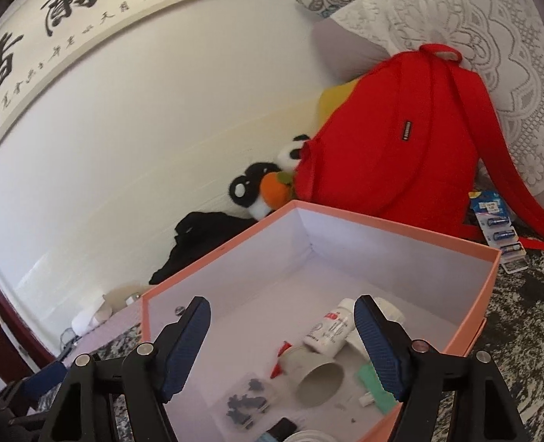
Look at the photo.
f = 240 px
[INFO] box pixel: (404, 229)
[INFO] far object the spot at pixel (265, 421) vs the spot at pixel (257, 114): the spot at pixel (257, 114)
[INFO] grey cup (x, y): (318, 377)
